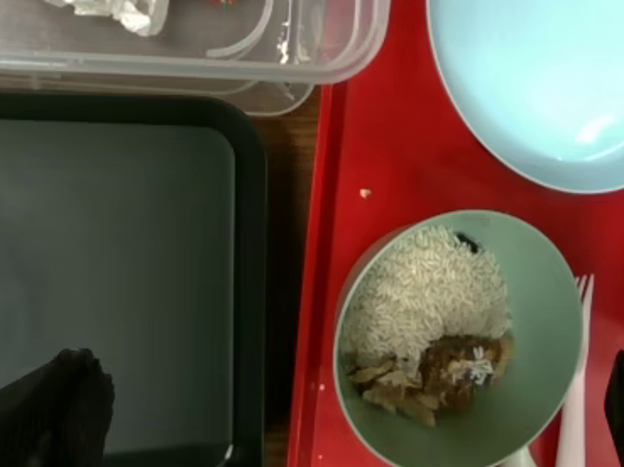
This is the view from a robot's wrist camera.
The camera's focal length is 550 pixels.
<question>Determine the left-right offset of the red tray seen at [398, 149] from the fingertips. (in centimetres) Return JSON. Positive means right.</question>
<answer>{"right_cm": 1.9}</answer>
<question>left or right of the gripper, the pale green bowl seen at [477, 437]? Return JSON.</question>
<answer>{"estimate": "right"}</answer>
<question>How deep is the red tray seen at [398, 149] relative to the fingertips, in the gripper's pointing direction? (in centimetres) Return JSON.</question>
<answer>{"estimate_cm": 17.9}</answer>
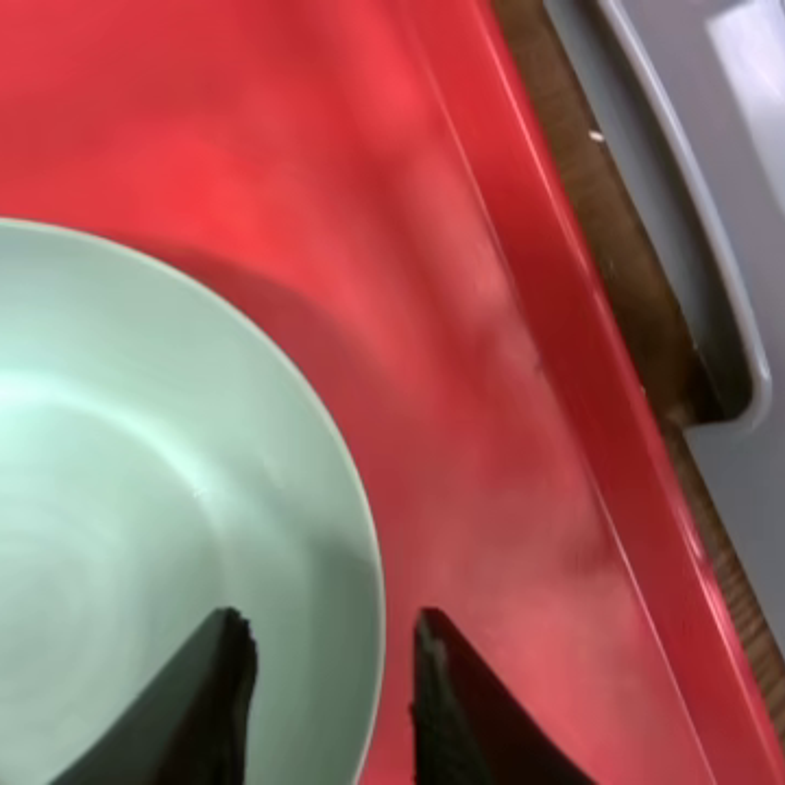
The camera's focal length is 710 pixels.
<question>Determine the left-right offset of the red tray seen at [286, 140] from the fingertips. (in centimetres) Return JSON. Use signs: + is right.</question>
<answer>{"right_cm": -1.1}</answer>
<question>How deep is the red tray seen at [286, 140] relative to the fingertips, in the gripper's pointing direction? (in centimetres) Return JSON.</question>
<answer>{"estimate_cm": 11.0}</answer>
